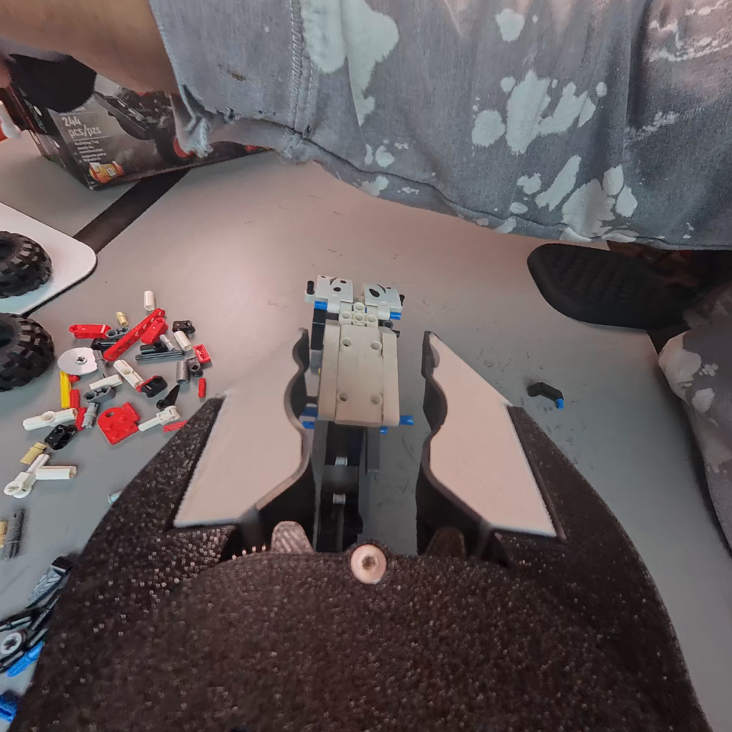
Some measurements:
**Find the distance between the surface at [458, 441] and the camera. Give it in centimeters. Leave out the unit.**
8.0

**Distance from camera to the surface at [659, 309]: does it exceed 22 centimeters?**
yes

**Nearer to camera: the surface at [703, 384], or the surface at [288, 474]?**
surface at [288, 474]

